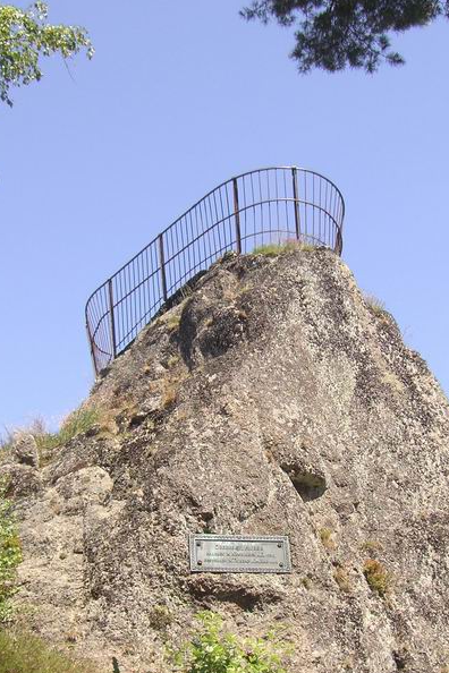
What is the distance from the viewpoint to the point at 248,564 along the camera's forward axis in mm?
9123

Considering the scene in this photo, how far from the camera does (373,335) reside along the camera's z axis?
13.0 meters

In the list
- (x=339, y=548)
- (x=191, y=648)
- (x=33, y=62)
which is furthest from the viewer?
(x=33, y=62)

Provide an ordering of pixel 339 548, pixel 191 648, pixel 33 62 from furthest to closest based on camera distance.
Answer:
pixel 33 62, pixel 339 548, pixel 191 648

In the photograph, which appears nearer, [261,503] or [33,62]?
[261,503]

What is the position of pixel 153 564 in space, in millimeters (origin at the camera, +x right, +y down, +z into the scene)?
(-685, 2208, 9017)

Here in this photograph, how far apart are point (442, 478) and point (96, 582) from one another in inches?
182

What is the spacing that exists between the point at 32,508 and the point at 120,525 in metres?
1.44

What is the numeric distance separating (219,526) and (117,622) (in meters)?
1.42

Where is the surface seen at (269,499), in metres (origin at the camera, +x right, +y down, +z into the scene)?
(0.47, 1.69, 9.75)

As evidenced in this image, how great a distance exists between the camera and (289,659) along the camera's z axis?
836 centimetres

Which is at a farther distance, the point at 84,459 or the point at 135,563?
the point at 84,459

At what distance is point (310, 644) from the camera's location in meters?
8.60

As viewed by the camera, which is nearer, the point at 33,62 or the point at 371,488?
the point at 371,488

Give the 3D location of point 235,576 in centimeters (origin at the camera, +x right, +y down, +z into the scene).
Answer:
(10, 232, 902)

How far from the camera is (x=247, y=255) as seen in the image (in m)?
13.3

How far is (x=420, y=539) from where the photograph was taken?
10670mm

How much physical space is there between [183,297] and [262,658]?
24.8 feet

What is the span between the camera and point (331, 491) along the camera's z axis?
10.4m

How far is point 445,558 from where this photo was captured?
10.6 meters

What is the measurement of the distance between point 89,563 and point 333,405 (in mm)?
3555

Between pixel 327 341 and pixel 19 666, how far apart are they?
594 centimetres

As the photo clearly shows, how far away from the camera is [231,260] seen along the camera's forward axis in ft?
44.0
